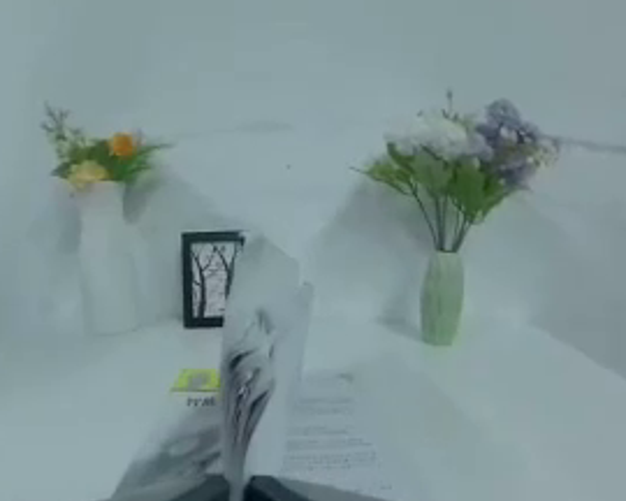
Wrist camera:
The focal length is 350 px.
**Question:** What's the camera depth reading for pixel 529,149 in cm?
**Answer:** Approximately 40.3 centimeters.

**Question:** Find the depth of pixel 168,277. Measure in cm.
**Answer:** Approximately 57.5 centimeters.

**Question:** For this image, is the camera closer to pixel 529,460 or not, when compared with pixel 416,237? Yes or no?
**Answer:** Yes.

**Question:** What distance separates pixel 56,214 from pixel 425,107 in cm?
**Answer:** Approximately 68.2 centimeters.

**Question:** Distance between pixel 416,237 and pixel 529,460 please
Measure in cm.
**Answer:** Approximately 38.4 centimeters.

